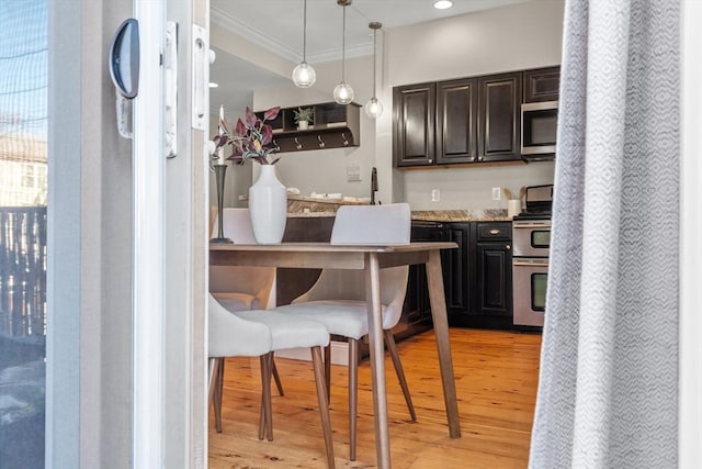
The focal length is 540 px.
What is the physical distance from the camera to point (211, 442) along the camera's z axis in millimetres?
2053

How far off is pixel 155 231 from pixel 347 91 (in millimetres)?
4089

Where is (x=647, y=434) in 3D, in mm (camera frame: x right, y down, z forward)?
(271, 182, 497)

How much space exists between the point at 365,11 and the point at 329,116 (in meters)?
1.41

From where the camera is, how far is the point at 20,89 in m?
0.65

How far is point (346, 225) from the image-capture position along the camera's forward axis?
8.70 ft

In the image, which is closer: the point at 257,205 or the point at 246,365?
the point at 257,205

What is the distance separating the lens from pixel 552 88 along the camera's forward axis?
480cm

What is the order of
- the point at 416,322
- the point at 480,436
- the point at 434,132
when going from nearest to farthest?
the point at 480,436 < the point at 416,322 < the point at 434,132

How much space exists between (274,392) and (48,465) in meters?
2.22

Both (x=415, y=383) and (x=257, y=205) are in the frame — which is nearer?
(x=257, y=205)

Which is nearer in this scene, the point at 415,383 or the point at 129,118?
the point at 129,118

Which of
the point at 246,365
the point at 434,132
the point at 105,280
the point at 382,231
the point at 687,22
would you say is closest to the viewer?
the point at 687,22

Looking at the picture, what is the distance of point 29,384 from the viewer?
64cm

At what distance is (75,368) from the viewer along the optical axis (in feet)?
2.10

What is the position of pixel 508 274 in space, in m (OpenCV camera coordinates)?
(1.37, 0.34, 4.74)

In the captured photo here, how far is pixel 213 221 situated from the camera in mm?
2951

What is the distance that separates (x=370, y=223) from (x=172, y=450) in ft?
6.34

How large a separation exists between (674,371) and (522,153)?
15.0ft

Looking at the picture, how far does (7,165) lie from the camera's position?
635 millimetres

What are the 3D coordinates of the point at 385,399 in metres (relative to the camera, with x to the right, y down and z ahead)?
(0.11, 0.52, 1.71)

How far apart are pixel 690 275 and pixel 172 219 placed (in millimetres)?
587

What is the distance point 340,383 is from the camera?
9.65 feet
